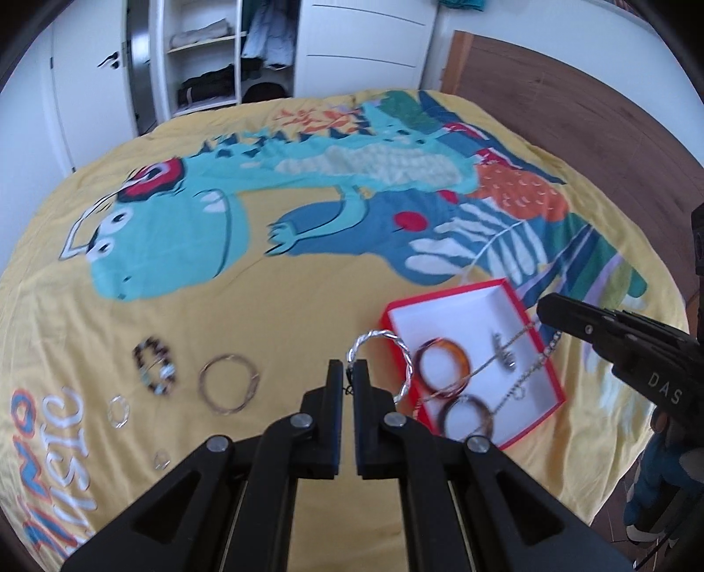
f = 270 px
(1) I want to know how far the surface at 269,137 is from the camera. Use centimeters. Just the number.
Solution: 60.5
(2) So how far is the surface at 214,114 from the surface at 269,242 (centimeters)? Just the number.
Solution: 74.0
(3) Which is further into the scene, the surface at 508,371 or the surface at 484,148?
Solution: surface at 484,148
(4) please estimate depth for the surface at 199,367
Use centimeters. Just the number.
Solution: 27.2
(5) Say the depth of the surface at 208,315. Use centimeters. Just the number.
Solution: 30.6
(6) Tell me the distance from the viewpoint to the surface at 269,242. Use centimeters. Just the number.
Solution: 38.5
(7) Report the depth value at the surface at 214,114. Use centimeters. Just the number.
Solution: 70.8
